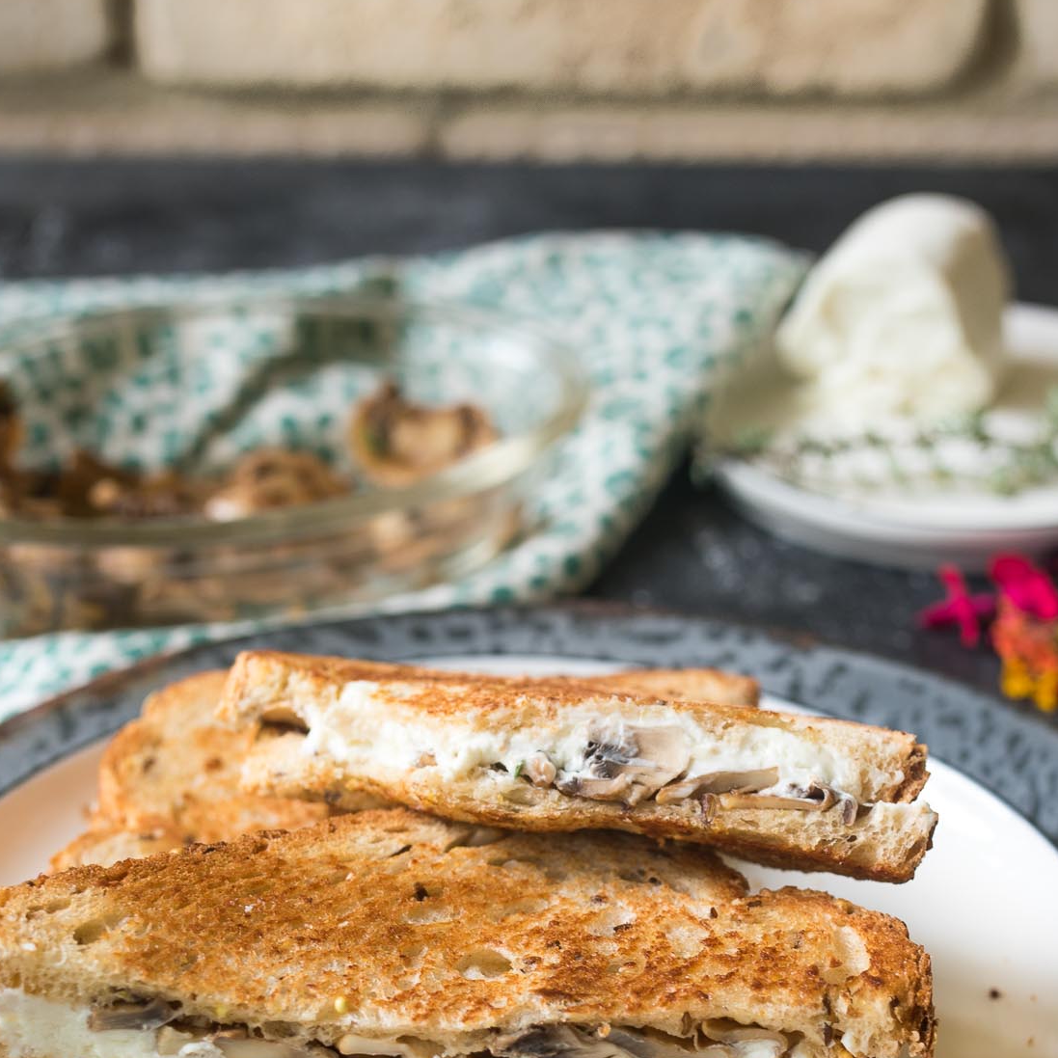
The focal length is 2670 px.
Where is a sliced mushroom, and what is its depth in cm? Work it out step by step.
Pixel: (412, 436)
Edge pixels: (347, 440), (497, 432)
Span in pixels = sqrt((497 - 347)^2 + (440 - 432)^2) = 150 px
Real span: about 3.5 cm
Distance = focal length * real span / span in pixels = 2670 * 3.5 / 150 = 62.3 cm
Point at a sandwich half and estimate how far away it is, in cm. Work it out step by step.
Pixel: (588, 764)
Edge pixels: (224, 711), (931, 811)
Span in pixels = sqrt((931 - 224)^2 + (811 - 711)^2) = 714 px
Real span: about 11.7 cm
Distance = focal length * real span / span in pixels = 2670 * 11.7 / 714 = 43.8 cm
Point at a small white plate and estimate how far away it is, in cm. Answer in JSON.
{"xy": [982, 512], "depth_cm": 59.7}
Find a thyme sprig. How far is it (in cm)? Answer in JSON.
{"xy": [1028, 457], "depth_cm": 61.1}
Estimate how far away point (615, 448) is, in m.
0.61
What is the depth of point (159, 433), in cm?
63.9
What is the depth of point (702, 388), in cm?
63.4
